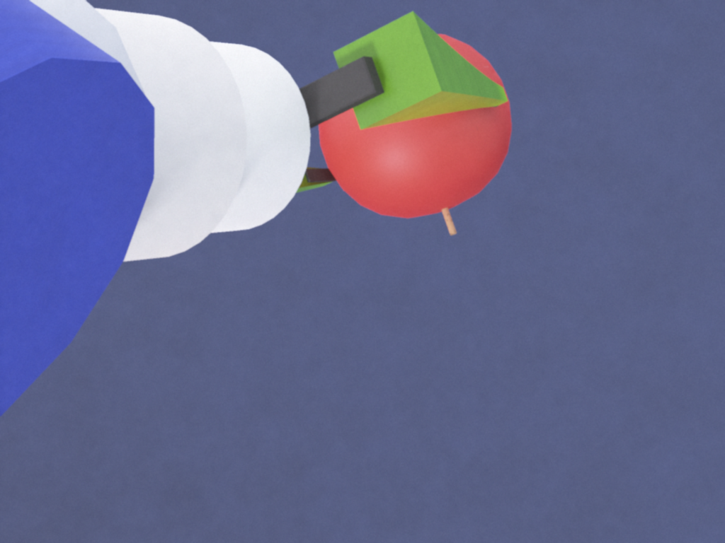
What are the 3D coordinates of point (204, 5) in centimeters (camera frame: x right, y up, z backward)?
(-19.2, 32.5, -182.2)

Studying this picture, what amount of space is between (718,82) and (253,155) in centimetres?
142.8

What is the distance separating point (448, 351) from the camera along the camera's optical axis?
160.5cm

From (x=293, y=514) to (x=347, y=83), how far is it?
1.13 meters

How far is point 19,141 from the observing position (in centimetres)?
28.2

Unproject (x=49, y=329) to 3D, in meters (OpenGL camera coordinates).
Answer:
(-0.071, -0.013, -0.337)

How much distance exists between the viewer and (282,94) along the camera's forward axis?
0.43 m

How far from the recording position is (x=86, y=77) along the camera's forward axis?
0.29 meters

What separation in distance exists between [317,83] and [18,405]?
3.966 feet

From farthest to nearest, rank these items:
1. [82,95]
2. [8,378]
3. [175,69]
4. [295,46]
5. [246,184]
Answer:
[295,46] → [246,184] → [175,69] → [8,378] → [82,95]

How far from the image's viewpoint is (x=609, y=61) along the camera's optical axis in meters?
1.77

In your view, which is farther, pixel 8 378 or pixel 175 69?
pixel 175 69

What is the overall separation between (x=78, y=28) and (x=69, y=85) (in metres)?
0.07

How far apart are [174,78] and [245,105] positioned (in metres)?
0.04

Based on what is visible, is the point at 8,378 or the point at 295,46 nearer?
the point at 8,378

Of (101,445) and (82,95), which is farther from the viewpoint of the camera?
(101,445)

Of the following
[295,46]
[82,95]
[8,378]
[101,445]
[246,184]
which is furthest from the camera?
[295,46]

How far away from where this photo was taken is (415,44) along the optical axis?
43.4cm

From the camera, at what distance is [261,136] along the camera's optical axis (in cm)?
41.9

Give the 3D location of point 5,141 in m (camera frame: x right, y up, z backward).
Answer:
(-0.067, 0.024, -0.278)

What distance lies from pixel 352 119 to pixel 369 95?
0.10 m

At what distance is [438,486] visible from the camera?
1.54m

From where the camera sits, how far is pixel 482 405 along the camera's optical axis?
1.58m
